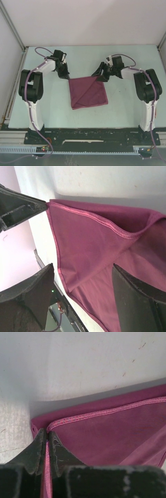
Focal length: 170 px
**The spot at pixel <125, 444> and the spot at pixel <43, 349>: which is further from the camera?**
Looking at the spot at pixel <125, 444> and the spot at pixel <43, 349>, the one further back is the spot at pixel <125, 444>.

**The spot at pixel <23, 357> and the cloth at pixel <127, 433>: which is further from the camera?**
Looking at the spot at pixel <23, 357> and the cloth at pixel <127, 433>, the one further back is the cloth at pixel <127, 433>.

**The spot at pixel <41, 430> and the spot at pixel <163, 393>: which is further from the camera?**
Looking at the spot at pixel <41, 430> and the spot at pixel <163, 393>, the one further back is the spot at pixel <163, 393>.

